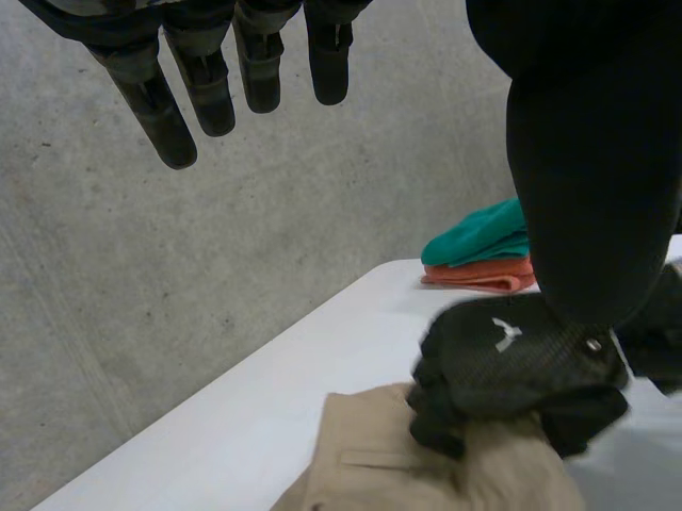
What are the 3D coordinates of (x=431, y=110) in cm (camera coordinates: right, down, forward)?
(26.6, -44.5, 124.5)

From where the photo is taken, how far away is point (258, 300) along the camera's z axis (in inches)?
30.89

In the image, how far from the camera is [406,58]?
117.2 cm

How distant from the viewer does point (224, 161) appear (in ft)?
2.465

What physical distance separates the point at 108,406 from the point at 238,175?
430 millimetres

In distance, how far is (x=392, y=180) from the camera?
1095mm

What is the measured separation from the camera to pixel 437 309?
0.662m

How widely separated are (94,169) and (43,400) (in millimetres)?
322

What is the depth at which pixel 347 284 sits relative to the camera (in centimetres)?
95.3

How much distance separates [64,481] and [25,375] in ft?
0.504

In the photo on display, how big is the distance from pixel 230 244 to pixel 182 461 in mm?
368

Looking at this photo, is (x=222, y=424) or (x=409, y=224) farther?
(x=409, y=224)

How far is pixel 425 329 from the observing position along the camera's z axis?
60.9 cm

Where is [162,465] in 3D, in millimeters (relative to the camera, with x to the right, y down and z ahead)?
(-220, 254, 509)

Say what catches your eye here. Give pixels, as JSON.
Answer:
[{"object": "tan cloth", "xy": [427, 470]}]

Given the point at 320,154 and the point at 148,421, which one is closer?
the point at 148,421

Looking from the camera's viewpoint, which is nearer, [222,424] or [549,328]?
[549,328]

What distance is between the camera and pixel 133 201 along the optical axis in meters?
0.636
